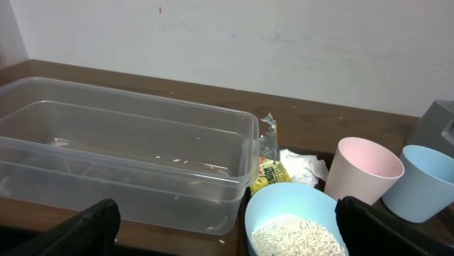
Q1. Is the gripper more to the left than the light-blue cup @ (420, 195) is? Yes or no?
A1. yes

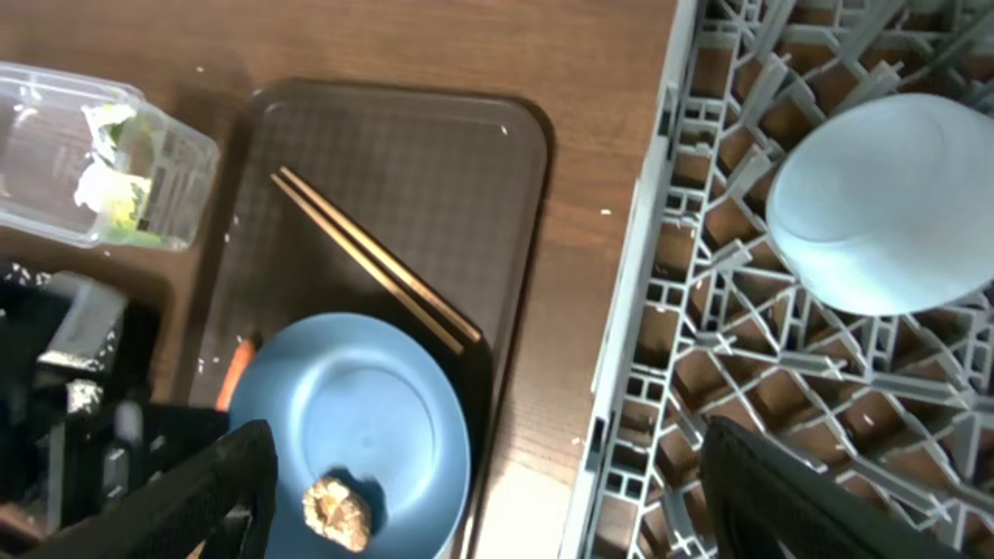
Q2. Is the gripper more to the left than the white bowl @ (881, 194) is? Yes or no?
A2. yes

